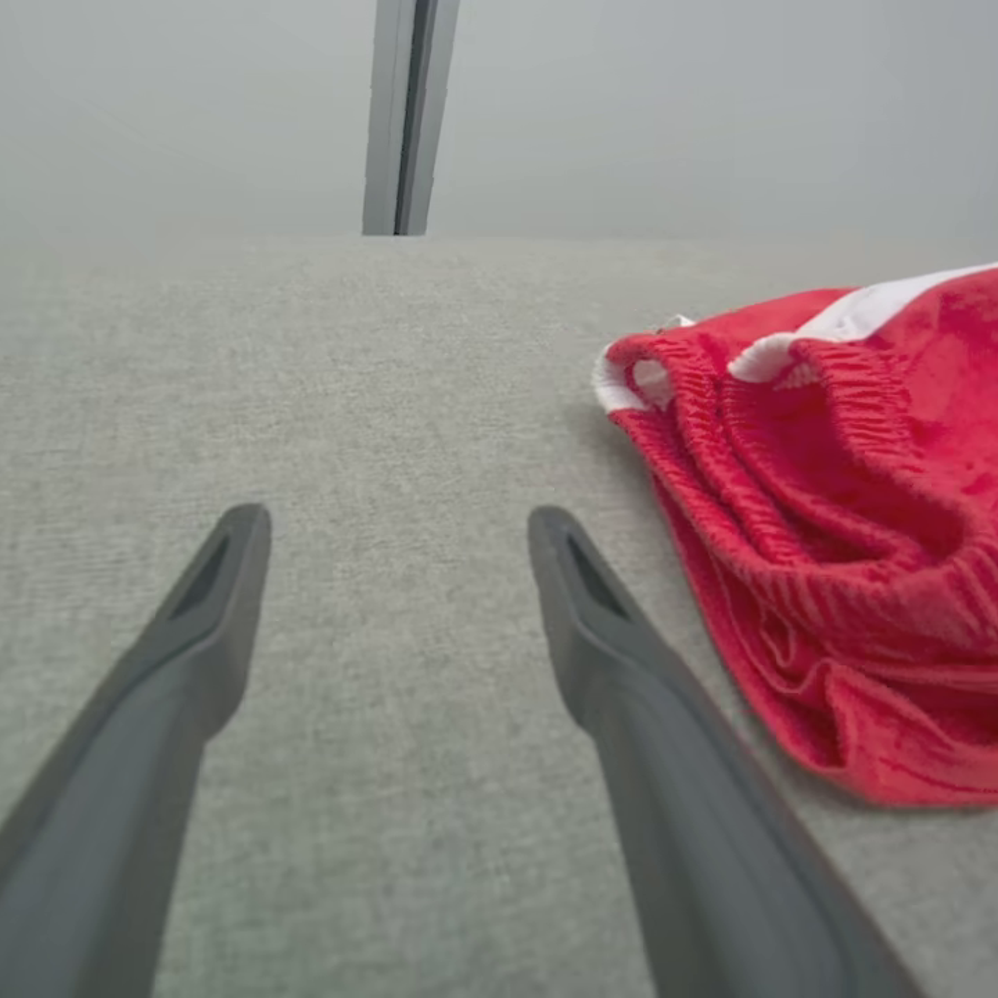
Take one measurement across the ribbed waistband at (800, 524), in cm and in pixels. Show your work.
Actual span ≈ 5.2 cm
Endpoints: (734, 573), (912, 443)
Apparent span = √((912 − 734)² + (573 − 443)²) = 220 px
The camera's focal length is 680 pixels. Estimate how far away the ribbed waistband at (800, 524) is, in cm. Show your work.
Depth = focal length × actual span / apparent span = 680 × 5.2 / 220 = 16.1 cm
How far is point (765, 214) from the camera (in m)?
0.711
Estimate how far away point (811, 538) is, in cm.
16.1
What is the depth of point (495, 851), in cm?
11.6
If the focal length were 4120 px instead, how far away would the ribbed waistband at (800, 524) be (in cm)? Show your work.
Depth = focal length × actual span / apparent span = 4120 × 5.2 / 220 = 97.4 cm
